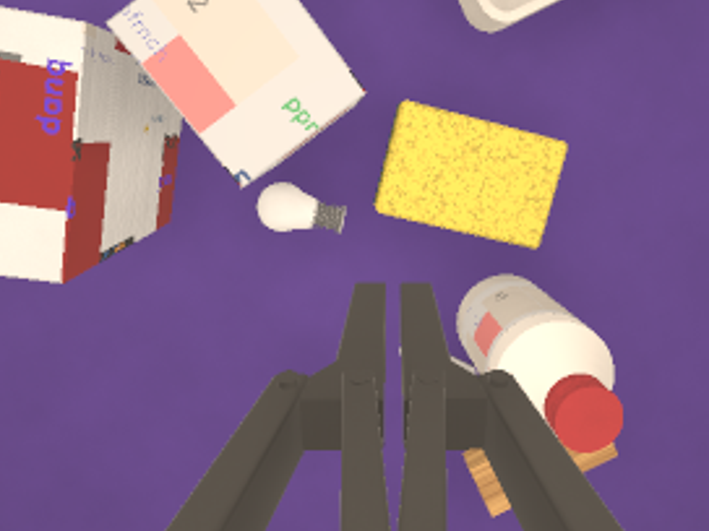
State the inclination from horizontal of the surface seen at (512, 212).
0 deg
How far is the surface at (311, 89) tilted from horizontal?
0 deg
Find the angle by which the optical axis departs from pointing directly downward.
14 deg
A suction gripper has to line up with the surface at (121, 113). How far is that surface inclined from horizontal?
90 deg
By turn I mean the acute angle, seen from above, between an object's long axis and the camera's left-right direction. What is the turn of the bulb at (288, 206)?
13 deg
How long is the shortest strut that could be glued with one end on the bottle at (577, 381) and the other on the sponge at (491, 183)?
2.2 cm
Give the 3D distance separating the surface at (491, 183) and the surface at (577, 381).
12.0 cm
